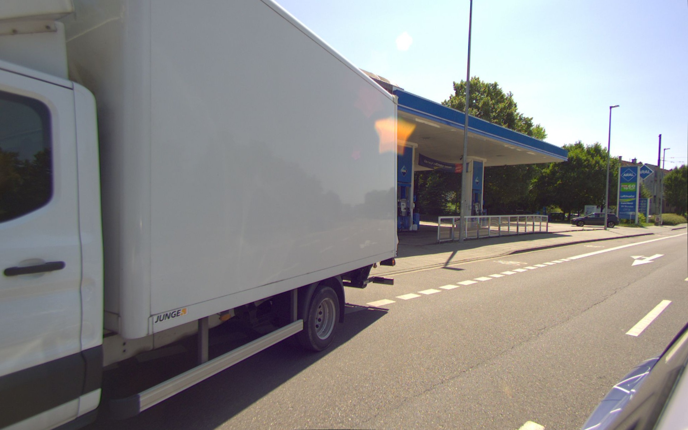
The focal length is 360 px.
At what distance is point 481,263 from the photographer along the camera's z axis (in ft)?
34.6

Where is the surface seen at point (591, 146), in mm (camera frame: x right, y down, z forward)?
(36059, -8825, 50796)

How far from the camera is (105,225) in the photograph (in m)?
2.22

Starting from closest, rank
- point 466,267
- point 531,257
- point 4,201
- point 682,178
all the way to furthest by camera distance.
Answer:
point 4,201
point 466,267
point 531,257
point 682,178

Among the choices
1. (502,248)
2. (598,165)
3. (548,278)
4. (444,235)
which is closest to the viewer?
(548,278)

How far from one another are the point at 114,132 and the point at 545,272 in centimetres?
981

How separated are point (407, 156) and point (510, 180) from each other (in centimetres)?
2485

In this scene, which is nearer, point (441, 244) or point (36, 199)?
point (36, 199)

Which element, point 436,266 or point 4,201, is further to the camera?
point 436,266

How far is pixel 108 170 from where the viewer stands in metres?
2.18

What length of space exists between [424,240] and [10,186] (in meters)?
14.7

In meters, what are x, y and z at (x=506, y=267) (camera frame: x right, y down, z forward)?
(4.65, 1.50, 9.91)

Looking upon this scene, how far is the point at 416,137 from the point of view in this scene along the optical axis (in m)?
17.7

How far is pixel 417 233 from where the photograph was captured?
18744 millimetres

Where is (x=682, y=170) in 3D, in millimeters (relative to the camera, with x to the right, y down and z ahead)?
(64841, -7332, 67340)

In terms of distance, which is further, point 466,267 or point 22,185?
point 466,267

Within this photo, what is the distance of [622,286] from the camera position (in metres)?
7.41

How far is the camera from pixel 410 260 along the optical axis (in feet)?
34.3

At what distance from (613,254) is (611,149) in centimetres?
4743

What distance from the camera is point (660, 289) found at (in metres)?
7.06

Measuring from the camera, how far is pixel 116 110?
7.09 feet

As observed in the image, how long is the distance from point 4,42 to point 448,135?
675 inches

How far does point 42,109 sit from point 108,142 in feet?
1.39
